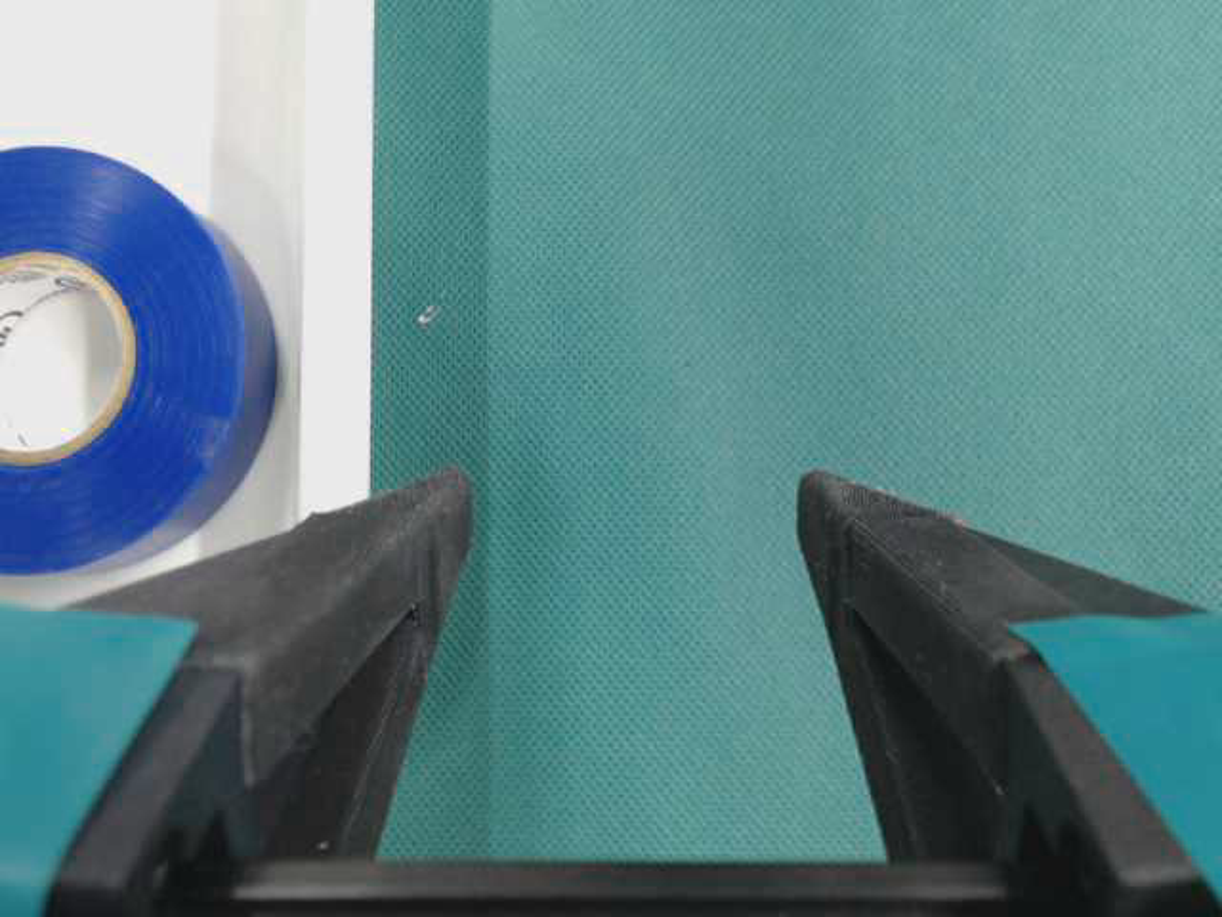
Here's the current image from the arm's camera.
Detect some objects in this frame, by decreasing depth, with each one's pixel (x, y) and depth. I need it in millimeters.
1. white box: [256, 115]; 234 mm
2. blue tape roll: [191, 419]; 208 mm

